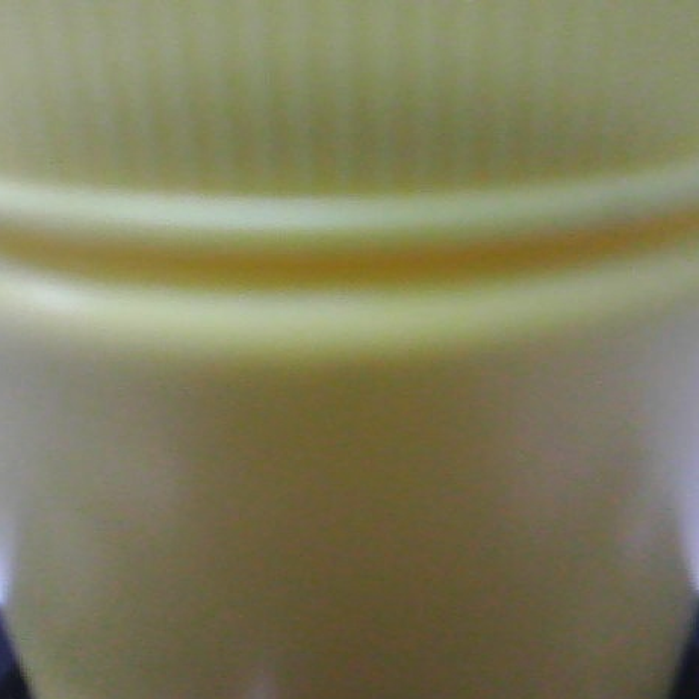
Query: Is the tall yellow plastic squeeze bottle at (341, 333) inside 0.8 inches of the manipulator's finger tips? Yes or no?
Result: no
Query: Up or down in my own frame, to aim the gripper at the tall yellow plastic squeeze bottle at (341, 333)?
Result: up
